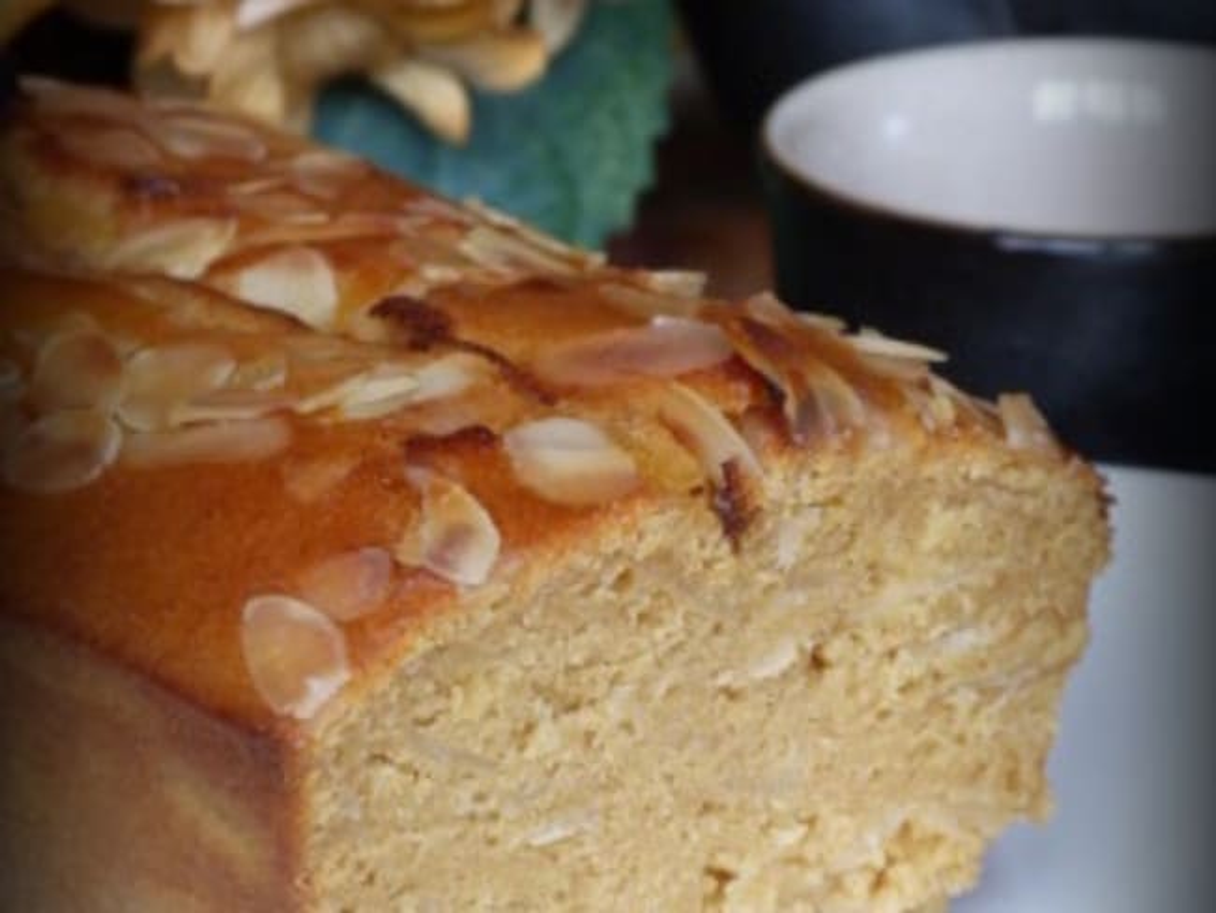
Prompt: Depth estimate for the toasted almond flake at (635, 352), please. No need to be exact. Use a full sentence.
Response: The z-distance from the camera to the toasted almond flake at (635, 352) is 43 centimetres.

